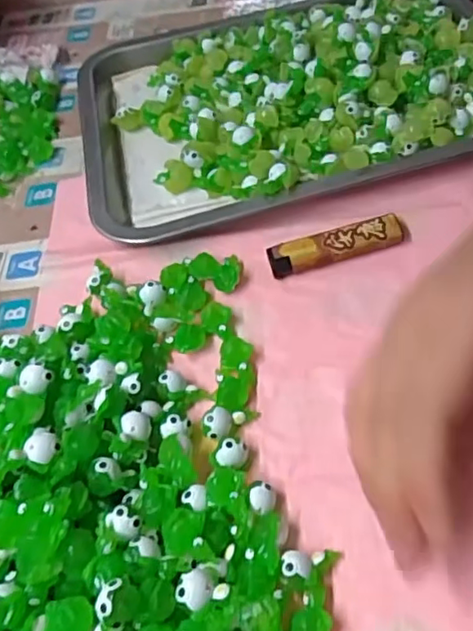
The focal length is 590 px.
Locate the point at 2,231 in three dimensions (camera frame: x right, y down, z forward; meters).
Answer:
(-0.150, -0.057, 0.400)

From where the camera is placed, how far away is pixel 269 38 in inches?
16.63

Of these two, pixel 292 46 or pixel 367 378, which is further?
pixel 292 46

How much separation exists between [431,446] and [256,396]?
123 millimetres

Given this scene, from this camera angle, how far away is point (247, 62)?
0.415 m

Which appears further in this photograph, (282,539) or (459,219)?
(459,219)

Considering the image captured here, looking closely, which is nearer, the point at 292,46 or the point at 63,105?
the point at 292,46

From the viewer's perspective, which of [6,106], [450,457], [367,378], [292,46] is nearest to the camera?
[450,457]

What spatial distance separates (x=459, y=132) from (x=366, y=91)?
69 millimetres

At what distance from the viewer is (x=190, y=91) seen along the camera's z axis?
42.4 centimetres

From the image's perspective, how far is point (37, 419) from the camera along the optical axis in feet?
0.921

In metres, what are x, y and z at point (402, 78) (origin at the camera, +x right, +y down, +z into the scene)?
(0.111, -0.159, 0.366)

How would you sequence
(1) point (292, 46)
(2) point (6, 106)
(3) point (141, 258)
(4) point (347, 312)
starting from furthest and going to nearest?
(2) point (6, 106) → (1) point (292, 46) → (3) point (141, 258) → (4) point (347, 312)

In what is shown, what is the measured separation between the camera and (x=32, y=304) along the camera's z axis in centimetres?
36.3

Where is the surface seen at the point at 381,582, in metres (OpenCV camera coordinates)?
(0.062, 0.110, 0.254)

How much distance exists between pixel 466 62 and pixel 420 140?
0.293ft

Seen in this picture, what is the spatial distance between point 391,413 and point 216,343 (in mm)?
131

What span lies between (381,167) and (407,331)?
6.55 inches

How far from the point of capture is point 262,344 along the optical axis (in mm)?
323

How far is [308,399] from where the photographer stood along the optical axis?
30.3cm

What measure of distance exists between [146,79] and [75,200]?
0.405 ft

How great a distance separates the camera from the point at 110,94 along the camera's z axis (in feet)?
1.477

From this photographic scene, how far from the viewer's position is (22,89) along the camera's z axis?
17.86 inches
